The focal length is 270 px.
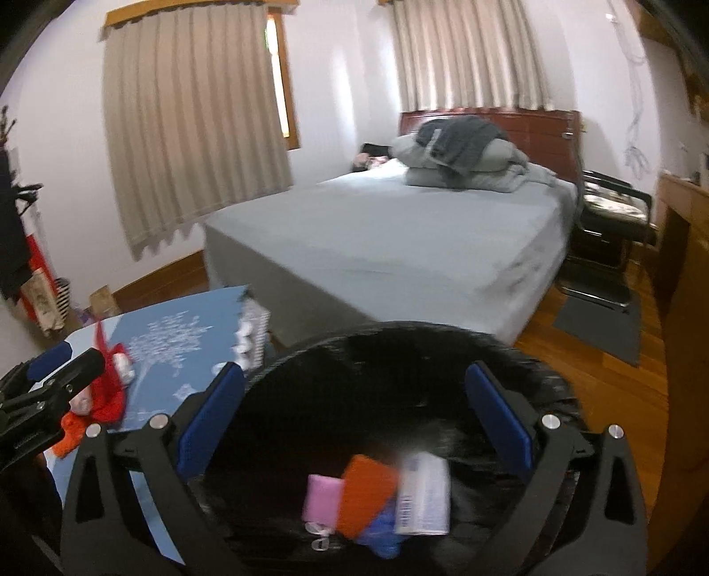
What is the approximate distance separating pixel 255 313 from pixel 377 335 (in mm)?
259

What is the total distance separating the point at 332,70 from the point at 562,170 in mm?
2329

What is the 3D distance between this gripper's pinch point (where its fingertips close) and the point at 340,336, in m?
0.168

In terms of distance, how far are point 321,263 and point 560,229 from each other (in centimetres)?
113.5

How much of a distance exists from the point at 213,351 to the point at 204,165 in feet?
6.424

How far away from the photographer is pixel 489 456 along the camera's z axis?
0.217 metres

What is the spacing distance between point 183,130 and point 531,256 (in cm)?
225.1

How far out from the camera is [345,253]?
640mm

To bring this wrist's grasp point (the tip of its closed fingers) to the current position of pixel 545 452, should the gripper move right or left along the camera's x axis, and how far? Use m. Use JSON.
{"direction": "right", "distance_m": 0.048}

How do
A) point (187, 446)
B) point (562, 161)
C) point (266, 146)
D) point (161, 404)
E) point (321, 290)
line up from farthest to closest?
point (266, 146) → point (562, 161) → point (321, 290) → point (161, 404) → point (187, 446)

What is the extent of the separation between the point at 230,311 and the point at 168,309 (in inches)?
6.46

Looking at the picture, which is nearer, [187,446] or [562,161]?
[187,446]

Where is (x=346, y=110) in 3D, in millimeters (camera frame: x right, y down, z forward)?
(-112, -1898, 2399)

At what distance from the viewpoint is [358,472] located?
0.845 ft

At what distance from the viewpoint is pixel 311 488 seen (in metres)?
0.251

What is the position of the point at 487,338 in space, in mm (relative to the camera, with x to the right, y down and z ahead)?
(133, 48, 251)

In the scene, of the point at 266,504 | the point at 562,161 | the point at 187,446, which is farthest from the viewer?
the point at 562,161

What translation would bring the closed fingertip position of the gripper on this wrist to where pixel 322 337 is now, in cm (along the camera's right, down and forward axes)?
(-3.9, 1.5, 16.8)

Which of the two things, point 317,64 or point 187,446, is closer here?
point 187,446

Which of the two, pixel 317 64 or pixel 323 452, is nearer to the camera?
pixel 323 452

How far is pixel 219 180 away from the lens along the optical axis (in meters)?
1.793

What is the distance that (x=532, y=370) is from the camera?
19.7cm

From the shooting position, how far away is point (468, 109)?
1.724 m

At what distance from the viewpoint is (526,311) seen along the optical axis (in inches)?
29.74

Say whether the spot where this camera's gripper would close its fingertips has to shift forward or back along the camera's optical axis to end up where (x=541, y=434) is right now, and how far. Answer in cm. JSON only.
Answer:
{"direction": "back", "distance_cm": 7.2}

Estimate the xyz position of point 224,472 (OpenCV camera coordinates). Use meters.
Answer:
(-0.120, 0.165, 0.184)

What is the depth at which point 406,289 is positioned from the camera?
48.3 cm
